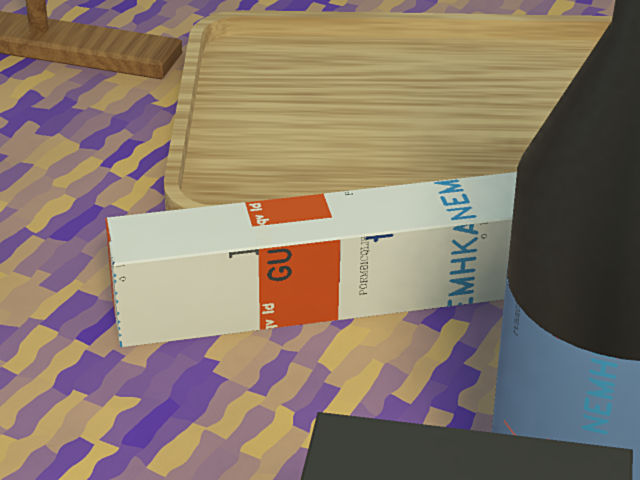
| the point at (81, 355) depth from viewpoint | 69.3 cm |
| the box at (309, 258) depth from viewpoint | 68.9 cm |
| the point at (276, 94) depth from viewpoint | 86.4 cm |
| the point at (281, 166) depth from viewpoint | 80.8 cm |
| the point at (210, 286) depth from viewpoint | 68.7 cm |
| the point at (454, 144) depth from viewpoint | 82.6 cm |
| range to the point at (230, 197) | 78.5 cm |
